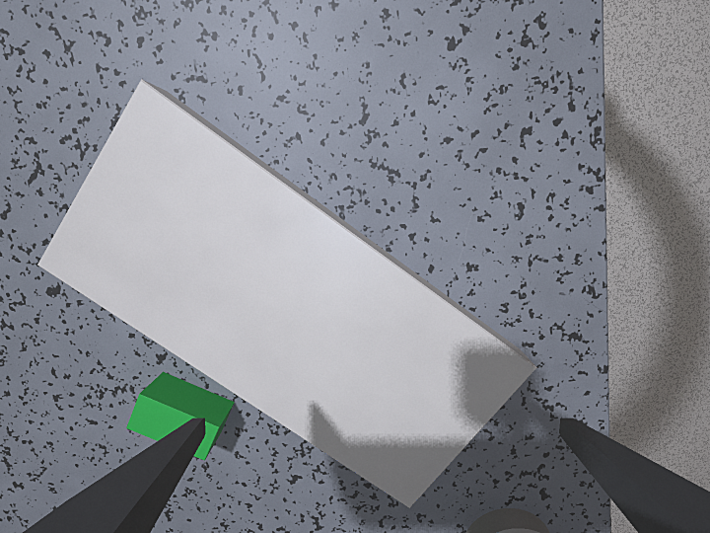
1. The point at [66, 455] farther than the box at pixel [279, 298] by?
0.051 metres.
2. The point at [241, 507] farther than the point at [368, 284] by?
0.058 metres.
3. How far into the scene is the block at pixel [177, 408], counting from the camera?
0.212 metres.
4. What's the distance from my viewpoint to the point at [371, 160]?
0.206 metres.
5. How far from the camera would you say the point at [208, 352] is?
0.205 metres.
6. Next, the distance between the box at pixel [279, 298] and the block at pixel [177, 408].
0.085 metres.
